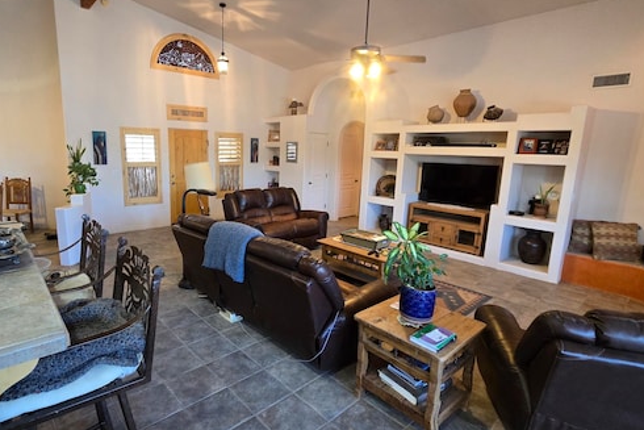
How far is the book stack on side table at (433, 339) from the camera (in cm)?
179.1
